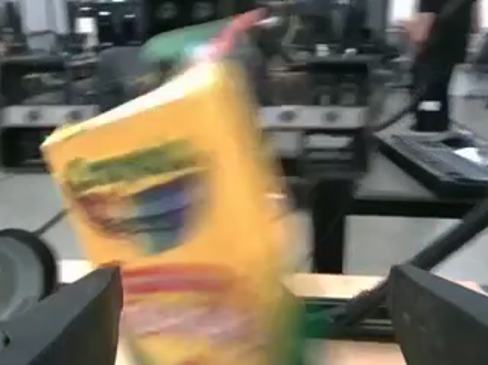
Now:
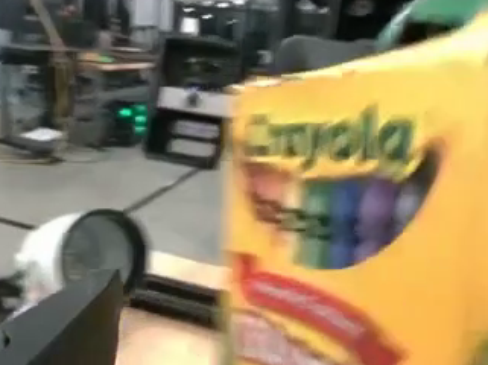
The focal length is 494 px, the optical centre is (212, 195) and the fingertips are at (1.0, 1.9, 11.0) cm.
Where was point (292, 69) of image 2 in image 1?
[109, 83]
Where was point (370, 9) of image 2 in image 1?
[174, 11]
